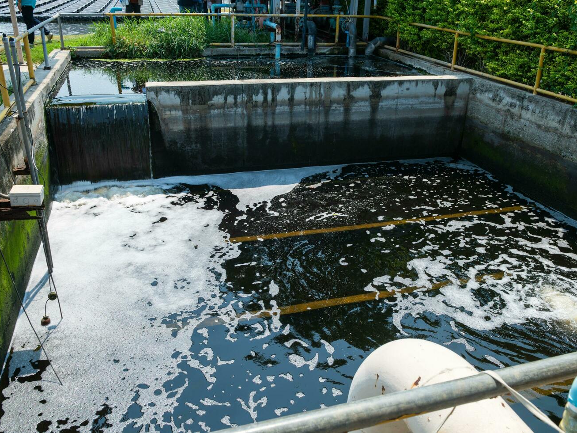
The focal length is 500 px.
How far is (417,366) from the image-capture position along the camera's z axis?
2.46m

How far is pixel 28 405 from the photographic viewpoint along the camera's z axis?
4.70 metres

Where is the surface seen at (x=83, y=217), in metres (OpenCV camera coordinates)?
(-3.38, 0.02, 8.27)

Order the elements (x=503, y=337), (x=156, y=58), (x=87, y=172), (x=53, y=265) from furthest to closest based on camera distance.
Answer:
(x=156, y=58) → (x=87, y=172) → (x=53, y=265) → (x=503, y=337)

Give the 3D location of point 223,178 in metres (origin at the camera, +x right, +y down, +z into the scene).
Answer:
(-1.33, -0.78, 10.20)

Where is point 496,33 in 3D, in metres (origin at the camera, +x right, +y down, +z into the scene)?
(4.59, -4.02, 10.91)

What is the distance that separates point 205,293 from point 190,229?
1.82 meters

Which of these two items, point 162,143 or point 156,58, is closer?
point 162,143

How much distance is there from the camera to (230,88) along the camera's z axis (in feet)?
32.1

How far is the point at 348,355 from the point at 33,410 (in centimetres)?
312

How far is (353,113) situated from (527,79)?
3653 mm

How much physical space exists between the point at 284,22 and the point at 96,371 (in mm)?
16443

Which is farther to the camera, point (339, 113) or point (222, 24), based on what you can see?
point (222, 24)

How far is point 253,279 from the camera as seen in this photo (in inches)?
266

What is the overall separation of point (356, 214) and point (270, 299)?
287 cm

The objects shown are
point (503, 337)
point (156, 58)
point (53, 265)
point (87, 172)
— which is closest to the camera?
point (503, 337)

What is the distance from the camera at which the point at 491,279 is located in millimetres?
6804

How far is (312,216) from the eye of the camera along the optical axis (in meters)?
8.56

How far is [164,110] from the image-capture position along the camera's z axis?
379 inches

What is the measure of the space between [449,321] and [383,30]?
41.8 ft

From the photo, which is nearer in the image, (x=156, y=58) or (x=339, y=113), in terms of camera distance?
(x=339, y=113)

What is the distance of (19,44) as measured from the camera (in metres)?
9.24

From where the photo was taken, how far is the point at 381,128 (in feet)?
36.5
